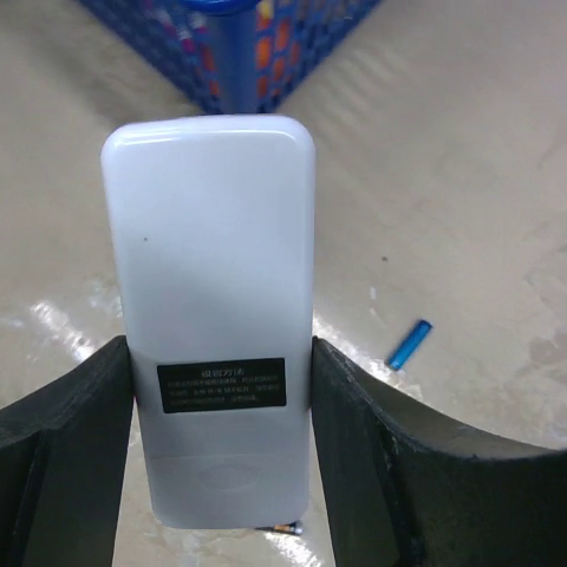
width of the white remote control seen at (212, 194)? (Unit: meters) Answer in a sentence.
The white remote control seen at (212, 194) measures 0.05 m across.
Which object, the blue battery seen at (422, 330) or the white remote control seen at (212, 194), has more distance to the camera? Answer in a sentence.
Out of the blue battery seen at (422, 330) and the white remote control seen at (212, 194), the one further from the camera is the blue battery.
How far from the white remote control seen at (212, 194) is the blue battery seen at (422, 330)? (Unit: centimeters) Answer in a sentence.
The blue battery seen at (422, 330) and the white remote control seen at (212, 194) are 27 cm apart.
